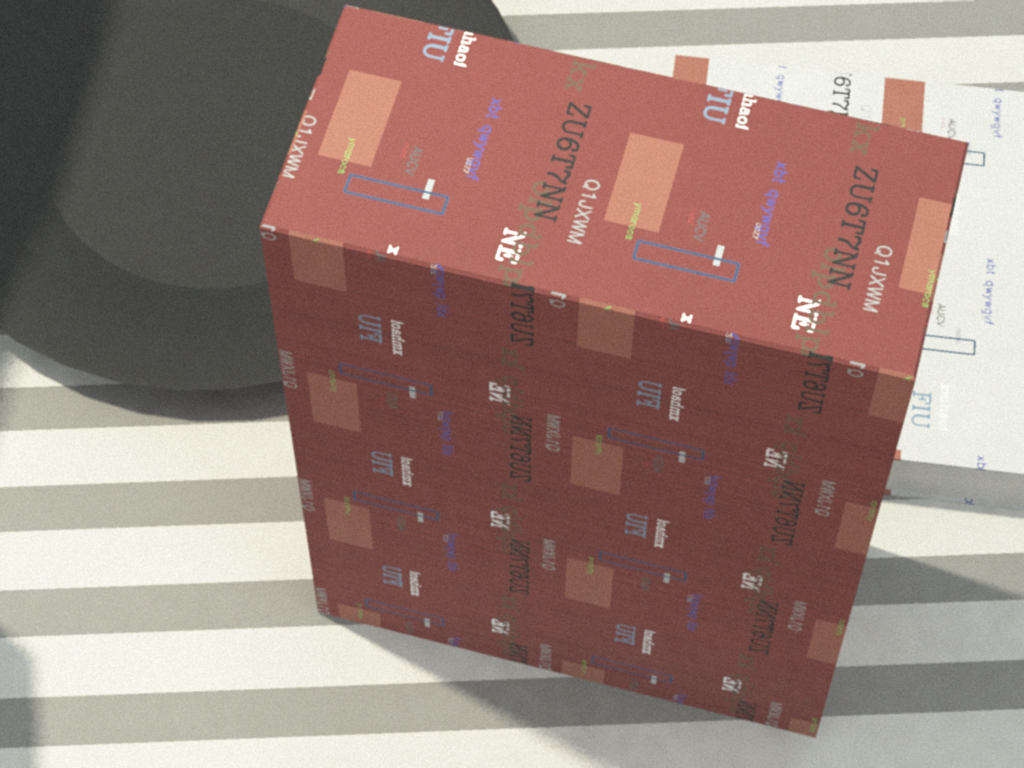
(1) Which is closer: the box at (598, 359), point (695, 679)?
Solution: the box at (598, 359)
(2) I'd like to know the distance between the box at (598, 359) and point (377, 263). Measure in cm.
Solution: 5.5 cm
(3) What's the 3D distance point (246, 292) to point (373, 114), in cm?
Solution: 22.2 cm
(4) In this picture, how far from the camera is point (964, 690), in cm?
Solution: 74.2 cm
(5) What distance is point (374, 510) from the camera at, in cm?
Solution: 68.4 cm
